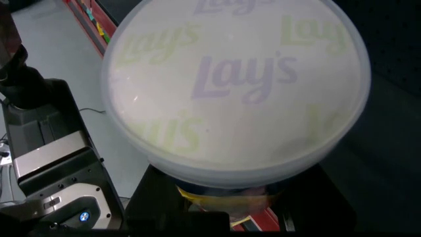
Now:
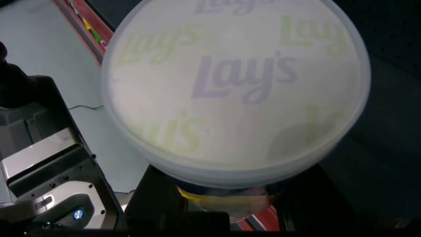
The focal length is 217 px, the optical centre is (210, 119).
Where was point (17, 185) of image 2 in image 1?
[27, 184]
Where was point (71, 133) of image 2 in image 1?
[81, 136]
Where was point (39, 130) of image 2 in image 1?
[51, 132]
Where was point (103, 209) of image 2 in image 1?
[109, 212]
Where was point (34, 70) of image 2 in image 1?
[45, 71]
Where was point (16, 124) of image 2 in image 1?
[30, 124]
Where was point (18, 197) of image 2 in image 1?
[26, 196]
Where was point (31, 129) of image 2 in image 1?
[43, 130]
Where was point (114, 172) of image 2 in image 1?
[116, 176]
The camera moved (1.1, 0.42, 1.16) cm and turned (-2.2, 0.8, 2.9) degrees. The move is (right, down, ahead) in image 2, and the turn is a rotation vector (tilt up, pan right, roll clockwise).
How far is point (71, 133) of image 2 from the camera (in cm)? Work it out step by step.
Match in image 1: (81, 136)
Lens distortion: small
With the camera's turn undone = (81, 136) rotated by (2.2, -0.8, -2.9) degrees = (78, 134)
Shift in x = 78 - 71 = 7 px, too small to triangulate
Depth by eye: about 48.8 cm
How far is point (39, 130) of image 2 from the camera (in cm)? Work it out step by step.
Match in image 1: (51, 132)
Lens distortion: small
With the camera's turn undone = (51, 132) rotated by (2.2, -0.8, -2.9) degrees = (47, 132)
Shift in x = 47 - 39 = 8 px, too small to triangulate
Depth by eye: about 48.7 cm
